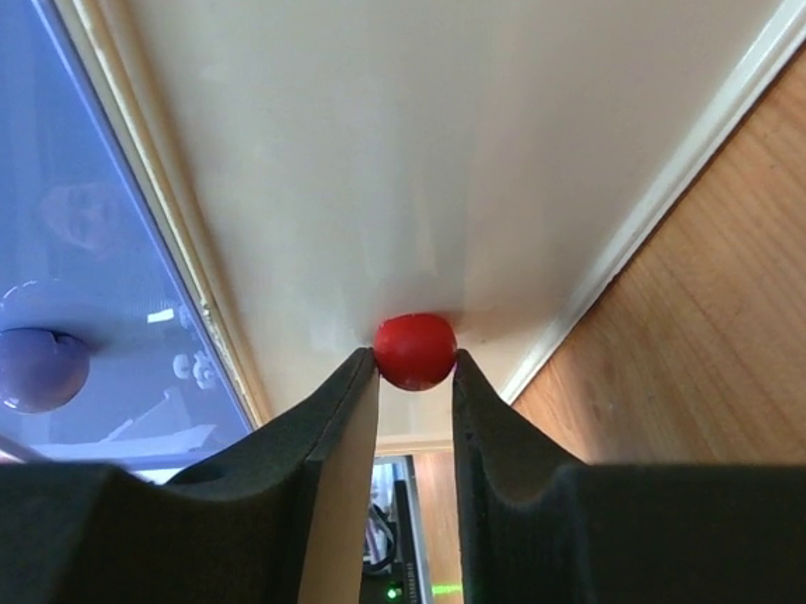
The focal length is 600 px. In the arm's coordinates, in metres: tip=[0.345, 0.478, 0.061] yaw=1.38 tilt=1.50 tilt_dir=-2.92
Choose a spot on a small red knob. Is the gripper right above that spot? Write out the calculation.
Small red knob: pixel (414, 337)
Going straight down, the gripper lands at: (411, 363)
Offset right in the picture ≈ 0.021 m
Offset up in the picture ≈ 0.003 m
Picture right, in the arm's axes = (cos(yaw), sin(yaw)) = (cos(1.38), sin(1.38)) = (0.190, 0.982)
Picture up, in the arm's axes = (-sin(yaw), cos(yaw)) = (-0.982, 0.190)
Move = offset right × picture right + offset up × picture up = 0.021 × (0.190, 0.982) + 0.003 × (-0.982, 0.190) = (0.001, 0.021) m
New position = tip + move = (0.345, 0.478) + (0.001, 0.021) = (0.346, 0.499) m
Length of the move = √(0.001² + 0.021²) = 0.021 m
Lined up (within 0.02 m)? 0.021 ≥ 0.02, so no
